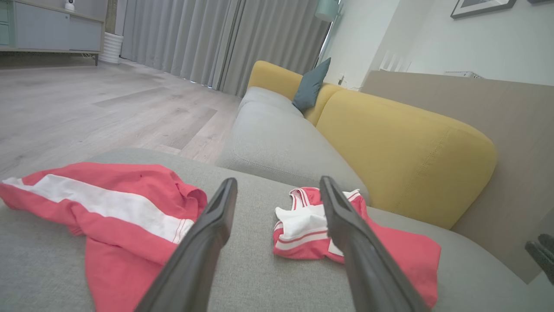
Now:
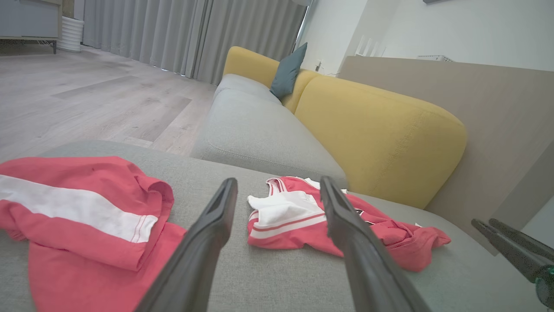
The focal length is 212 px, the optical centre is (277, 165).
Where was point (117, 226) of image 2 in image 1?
[161, 227]
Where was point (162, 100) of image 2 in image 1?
[190, 111]
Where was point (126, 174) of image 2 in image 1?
[168, 181]
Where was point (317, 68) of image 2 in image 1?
[339, 82]
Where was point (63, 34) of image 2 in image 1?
[105, 48]
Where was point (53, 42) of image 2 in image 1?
[95, 55]
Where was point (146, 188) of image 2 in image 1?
[185, 194]
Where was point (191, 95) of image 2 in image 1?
[217, 106]
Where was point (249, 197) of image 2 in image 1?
[276, 209]
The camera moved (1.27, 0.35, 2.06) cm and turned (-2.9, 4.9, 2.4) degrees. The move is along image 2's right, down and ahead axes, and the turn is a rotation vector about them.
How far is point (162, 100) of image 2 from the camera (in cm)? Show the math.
In image 1: (190, 111)
Lens distortion: small
With the camera's turn undone = (190, 111) rotated by (2.9, -4.9, -2.4) degrees = (164, 101)
Disparity in x = 164 − 162 = 2 px, too small to triangulate
Depth by eye ≈ 190.8 cm
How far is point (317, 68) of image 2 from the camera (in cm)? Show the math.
In image 1: (339, 82)
Lens distortion: small
With the camera's turn undone = (339, 82) rotated by (2.9, -4.9, -2.4) degrees = (317, 69)
Disparity in y = 69 − 68 = 1 px, too small to triangulate
Depth by eye ≈ 233.1 cm
